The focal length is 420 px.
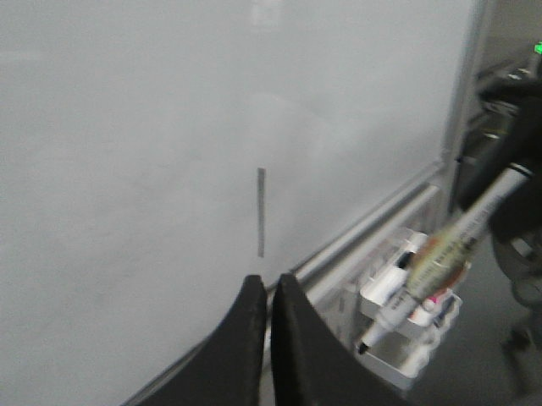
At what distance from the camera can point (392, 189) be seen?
0.510 meters

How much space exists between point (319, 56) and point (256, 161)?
0.094m

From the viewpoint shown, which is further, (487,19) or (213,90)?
(487,19)

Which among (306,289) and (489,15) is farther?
(489,15)

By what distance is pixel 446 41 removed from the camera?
1.709 feet

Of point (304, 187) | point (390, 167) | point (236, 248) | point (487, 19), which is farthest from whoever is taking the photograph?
point (487, 19)

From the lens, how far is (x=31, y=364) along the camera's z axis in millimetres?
183

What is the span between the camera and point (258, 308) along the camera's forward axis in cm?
9.2

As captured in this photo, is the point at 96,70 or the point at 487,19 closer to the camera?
the point at 96,70

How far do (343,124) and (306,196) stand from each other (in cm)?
7.2

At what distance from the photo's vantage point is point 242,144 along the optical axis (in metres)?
0.259

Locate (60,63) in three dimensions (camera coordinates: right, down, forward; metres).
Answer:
(-0.081, -0.047, 0.161)

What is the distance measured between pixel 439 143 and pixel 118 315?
0.530 meters

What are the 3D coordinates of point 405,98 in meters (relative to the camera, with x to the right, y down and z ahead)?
(0.148, -0.097, 0.464)

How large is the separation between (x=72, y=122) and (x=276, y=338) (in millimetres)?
128

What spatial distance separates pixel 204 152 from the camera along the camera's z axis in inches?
9.23

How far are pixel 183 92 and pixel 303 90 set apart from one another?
111mm

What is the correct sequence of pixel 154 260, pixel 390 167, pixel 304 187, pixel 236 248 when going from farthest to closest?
pixel 390 167, pixel 304 187, pixel 236 248, pixel 154 260

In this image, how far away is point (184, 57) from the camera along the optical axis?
20.6 cm

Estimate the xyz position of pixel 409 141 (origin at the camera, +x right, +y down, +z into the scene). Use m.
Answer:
(0.169, -0.055, 0.515)

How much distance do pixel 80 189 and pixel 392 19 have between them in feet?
1.045

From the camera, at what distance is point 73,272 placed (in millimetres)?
188

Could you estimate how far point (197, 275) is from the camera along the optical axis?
10.13 inches
